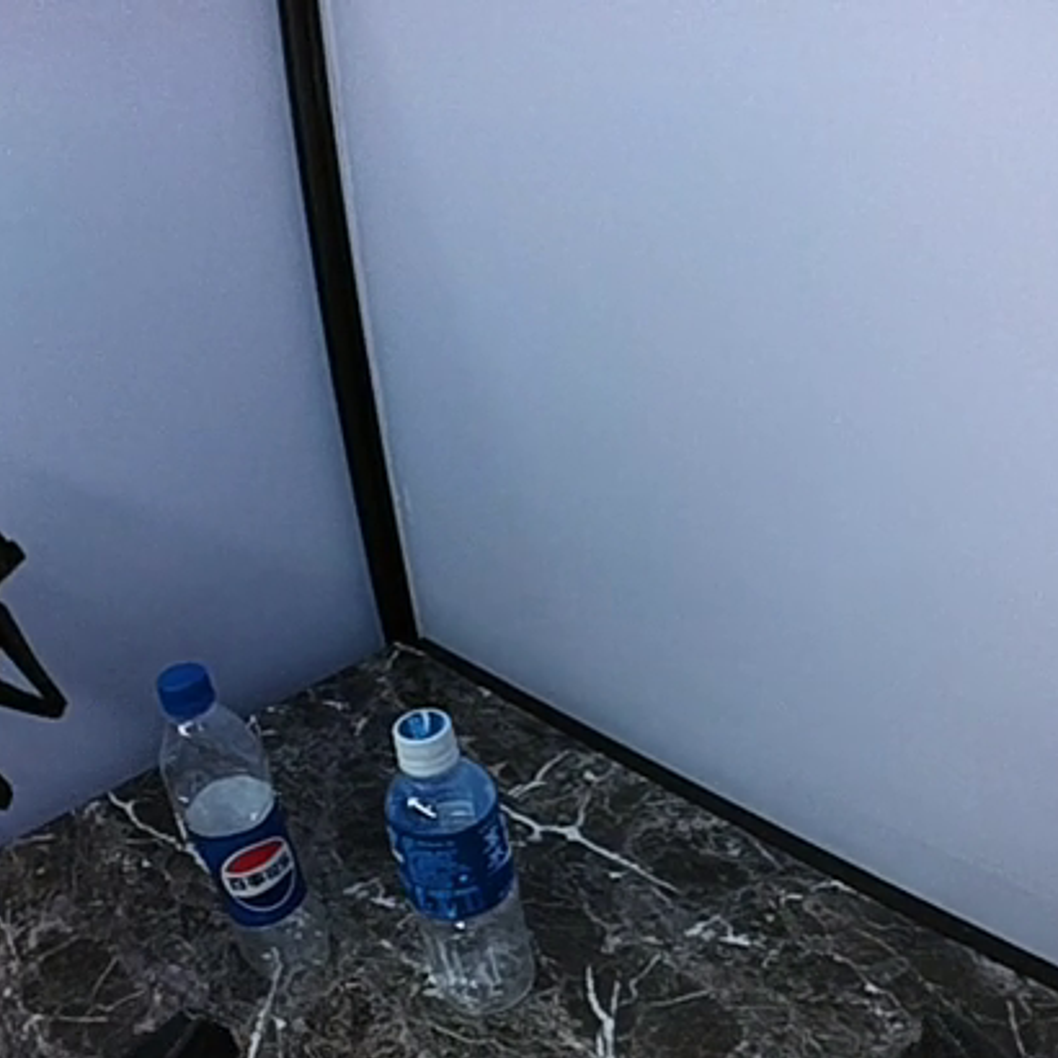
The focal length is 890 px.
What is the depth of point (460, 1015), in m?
0.52
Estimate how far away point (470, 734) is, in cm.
77.9
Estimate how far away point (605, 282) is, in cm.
58.0
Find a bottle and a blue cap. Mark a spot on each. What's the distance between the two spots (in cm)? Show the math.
Bottle: at (445, 814), depth: about 44.2 cm
Blue cap: at (187, 685), depth: about 44.4 cm
Offset across the image: about 15.5 cm
Depth offset = 44.4 - 44.2 = 0.2 cm
Straight-line distance = sqrt(offset across the image^2 + depth offset^2) = sqrt(15.5^2 + 0.2^2) = 15.5 cm
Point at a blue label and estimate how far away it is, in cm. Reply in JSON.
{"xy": [256, 870], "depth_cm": 48.8}
